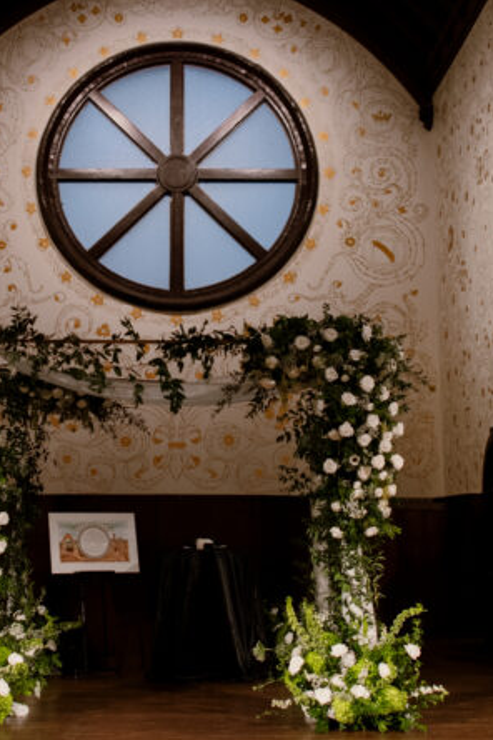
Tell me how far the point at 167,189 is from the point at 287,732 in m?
6.20

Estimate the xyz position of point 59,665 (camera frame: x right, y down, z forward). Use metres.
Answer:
(-0.92, 1.45, 5.75)

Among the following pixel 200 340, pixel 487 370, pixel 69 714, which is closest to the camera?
pixel 69 714

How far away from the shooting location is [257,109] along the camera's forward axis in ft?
33.9

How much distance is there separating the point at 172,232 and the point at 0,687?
577cm

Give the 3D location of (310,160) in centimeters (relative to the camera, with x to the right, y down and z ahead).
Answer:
(57, -186, 1027)

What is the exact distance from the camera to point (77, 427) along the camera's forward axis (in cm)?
957

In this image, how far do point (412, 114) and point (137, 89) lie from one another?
8.21ft

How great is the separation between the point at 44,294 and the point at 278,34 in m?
3.18

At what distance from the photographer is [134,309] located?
1007cm

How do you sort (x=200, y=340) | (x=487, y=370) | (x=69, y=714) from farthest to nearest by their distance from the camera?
(x=487, y=370) > (x=200, y=340) > (x=69, y=714)

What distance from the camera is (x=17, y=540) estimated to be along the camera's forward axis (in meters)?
5.80

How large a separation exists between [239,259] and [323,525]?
4.84m

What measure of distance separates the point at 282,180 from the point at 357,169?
68 centimetres

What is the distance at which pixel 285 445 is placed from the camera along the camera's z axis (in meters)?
10.0

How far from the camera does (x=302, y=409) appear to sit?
587 cm

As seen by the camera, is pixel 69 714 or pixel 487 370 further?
pixel 487 370

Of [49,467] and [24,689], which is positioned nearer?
[24,689]

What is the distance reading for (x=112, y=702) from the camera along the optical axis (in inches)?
225

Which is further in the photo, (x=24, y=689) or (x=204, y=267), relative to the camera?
(x=204, y=267)

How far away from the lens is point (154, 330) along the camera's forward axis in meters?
10.0

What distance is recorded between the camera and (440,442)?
10.2 meters

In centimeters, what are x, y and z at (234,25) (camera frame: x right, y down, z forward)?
(-11, -313, 1037)
